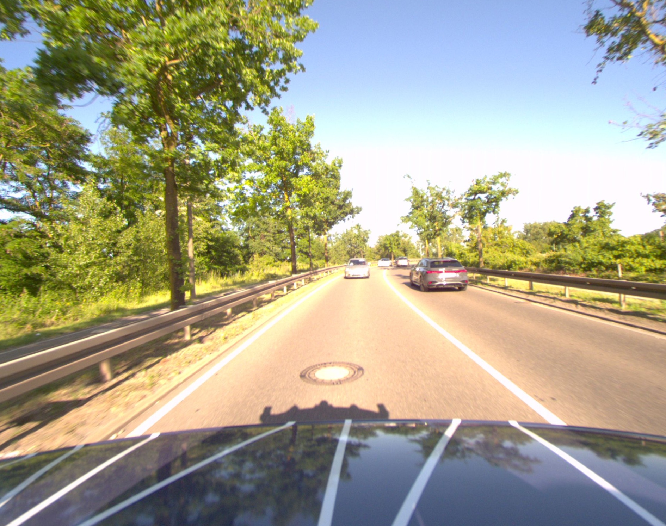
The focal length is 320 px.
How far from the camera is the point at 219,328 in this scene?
777cm

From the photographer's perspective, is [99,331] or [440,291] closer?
[99,331]

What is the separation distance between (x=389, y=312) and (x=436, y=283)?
2912 millimetres

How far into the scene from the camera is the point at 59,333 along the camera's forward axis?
27.4 feet

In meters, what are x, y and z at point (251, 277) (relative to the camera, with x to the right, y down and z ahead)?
(-6.23, 1.14, 25.23)

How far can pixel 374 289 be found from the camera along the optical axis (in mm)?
15783

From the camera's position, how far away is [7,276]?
1389cm

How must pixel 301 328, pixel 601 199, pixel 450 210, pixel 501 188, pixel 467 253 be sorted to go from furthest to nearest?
1. pixel 467 253
2. pixel 450 210
3. pixel 601 199
4. pixel 501 188
5. pixel 301 328

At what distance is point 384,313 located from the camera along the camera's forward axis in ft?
29.9

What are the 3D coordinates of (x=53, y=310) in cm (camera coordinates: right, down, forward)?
(-801, 138, 969)

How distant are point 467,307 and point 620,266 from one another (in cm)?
717

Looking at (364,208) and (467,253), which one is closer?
(364,208)

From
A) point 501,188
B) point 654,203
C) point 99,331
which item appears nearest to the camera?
point 99,331

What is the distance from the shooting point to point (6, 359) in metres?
6.38

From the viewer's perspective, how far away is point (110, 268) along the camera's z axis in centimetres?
1300

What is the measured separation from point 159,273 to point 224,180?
10293 millimetres

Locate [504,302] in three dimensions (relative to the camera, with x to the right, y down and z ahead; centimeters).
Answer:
(559, 128, 1016)

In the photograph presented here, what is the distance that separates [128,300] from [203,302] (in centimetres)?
267

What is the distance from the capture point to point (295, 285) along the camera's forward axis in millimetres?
16039

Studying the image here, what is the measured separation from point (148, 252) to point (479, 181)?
18284 mm

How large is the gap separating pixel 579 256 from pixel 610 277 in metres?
1.91

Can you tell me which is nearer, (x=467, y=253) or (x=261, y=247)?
(x=467, y=253)

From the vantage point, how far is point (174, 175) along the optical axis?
6.88 m
